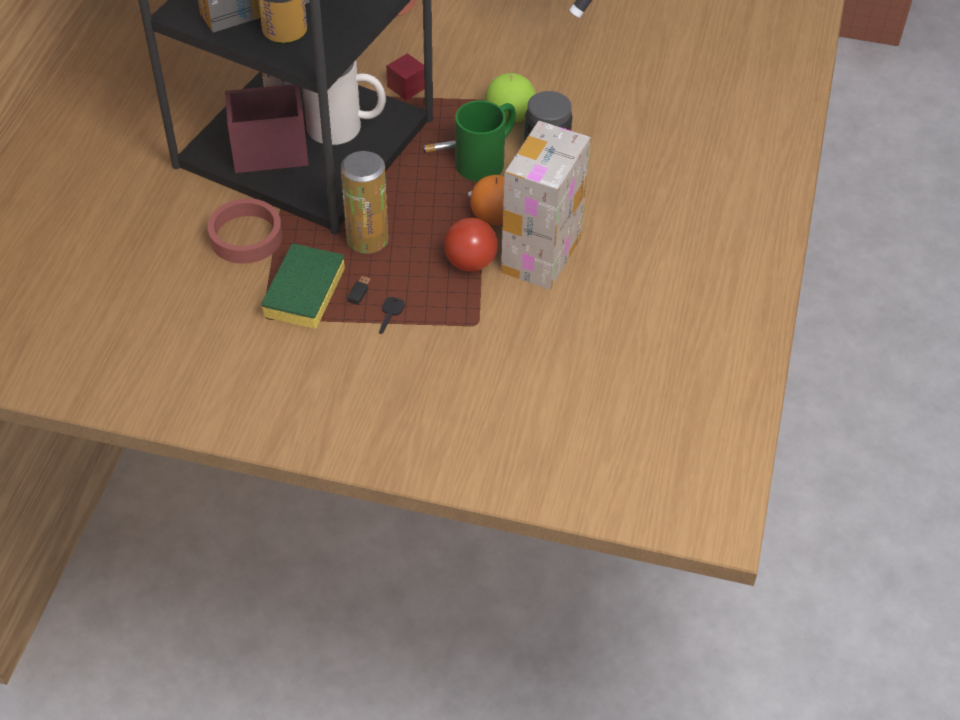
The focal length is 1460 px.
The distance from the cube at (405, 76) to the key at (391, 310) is 0.4 meters.
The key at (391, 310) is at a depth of 1.8 meters.
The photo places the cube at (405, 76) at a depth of 2.0 meters.
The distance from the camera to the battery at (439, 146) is 2.0 meters.
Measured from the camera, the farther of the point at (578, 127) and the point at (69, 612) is the point at (69, 612).
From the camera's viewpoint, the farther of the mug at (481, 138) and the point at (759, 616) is the point at (759, 616).
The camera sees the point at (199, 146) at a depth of 1.9 meters.
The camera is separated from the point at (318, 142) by 2.0 meters.
